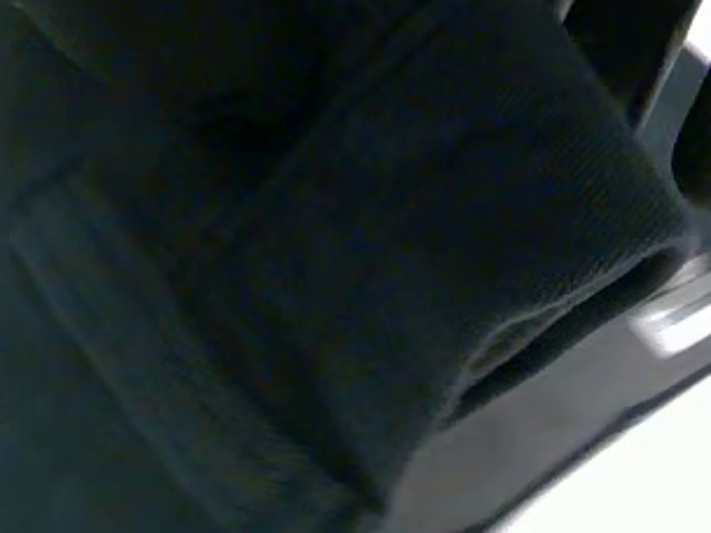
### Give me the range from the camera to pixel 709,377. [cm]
26.4 centimetres

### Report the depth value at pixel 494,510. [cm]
19.9 centimetres

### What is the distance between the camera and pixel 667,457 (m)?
0.236 metres

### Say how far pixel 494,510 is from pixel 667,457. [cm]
6.3 centimetres

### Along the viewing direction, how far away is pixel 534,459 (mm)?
211 millimetres

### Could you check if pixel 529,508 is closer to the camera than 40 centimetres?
yes

